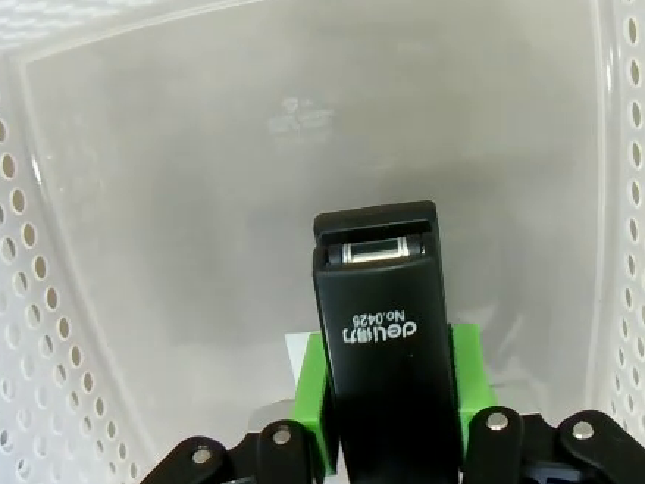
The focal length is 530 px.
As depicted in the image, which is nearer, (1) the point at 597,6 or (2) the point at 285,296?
(1) the point at 597,6

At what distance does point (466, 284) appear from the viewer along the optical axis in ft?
0.553

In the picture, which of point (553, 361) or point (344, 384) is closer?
point (344, 384)

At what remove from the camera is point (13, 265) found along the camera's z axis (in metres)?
0.152

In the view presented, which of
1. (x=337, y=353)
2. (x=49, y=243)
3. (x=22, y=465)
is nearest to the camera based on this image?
(x=337, y=353)

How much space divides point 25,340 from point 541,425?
0.153 metres

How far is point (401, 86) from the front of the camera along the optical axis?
0.478ft

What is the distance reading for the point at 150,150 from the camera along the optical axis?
0.520ft

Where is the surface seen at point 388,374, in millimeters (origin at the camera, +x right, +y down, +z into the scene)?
(14, 29, 112)

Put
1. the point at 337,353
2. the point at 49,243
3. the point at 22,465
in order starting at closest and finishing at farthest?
the point at 337,353 < the point at 22,465 < the point at 49,243

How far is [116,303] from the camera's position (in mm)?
183

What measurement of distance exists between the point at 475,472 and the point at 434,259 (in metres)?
0.044

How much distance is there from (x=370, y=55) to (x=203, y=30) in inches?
1.92

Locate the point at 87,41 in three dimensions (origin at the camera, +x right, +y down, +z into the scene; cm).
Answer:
(-7.3, -6.0, 14.5)

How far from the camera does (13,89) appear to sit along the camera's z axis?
0.151 metres

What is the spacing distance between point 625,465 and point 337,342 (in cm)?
6.4

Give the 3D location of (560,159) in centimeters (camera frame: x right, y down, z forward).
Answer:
(7.2, -2.5, 15.0)

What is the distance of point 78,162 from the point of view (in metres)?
0.162

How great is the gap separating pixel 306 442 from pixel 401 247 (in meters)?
0.046

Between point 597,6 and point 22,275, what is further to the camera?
point 22,275

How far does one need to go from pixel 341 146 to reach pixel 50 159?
0.321ft

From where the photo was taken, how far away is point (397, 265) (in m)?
0.109

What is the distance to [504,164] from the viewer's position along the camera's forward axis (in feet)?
0.499
